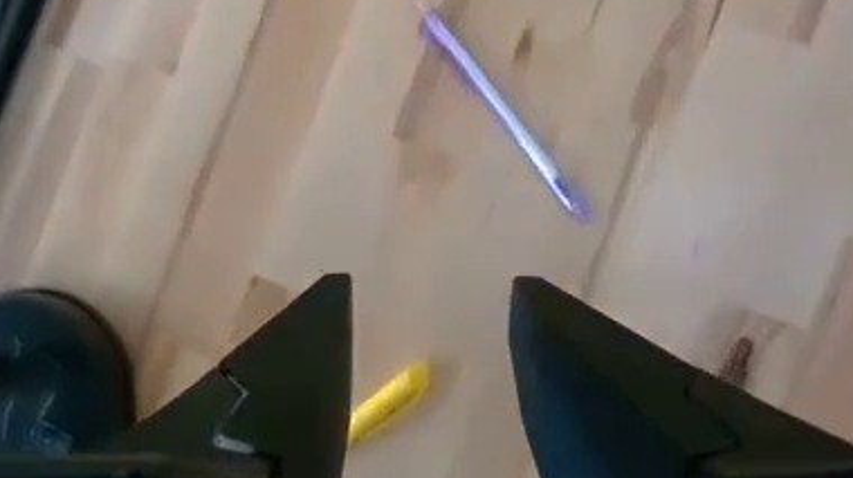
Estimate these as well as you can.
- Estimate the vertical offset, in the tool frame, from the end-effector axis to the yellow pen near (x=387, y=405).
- For the arm to point straight at the yellow pen near (x=387, y=405), its up/down shift in gripper coordinates is 177 millimeters down.
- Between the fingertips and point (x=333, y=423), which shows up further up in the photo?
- The fingertips are further up in the photo.
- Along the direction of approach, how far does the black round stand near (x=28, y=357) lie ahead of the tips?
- Close to 235 millimeters.
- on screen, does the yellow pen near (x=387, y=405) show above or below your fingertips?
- In the picture, the yellow pen near (x=387, y=405) is below the fingertips.
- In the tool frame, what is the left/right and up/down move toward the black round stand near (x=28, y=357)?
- It's 192 millimeters left and 167 millimeters down in the gripper's frame.
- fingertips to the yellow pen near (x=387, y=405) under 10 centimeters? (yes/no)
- no
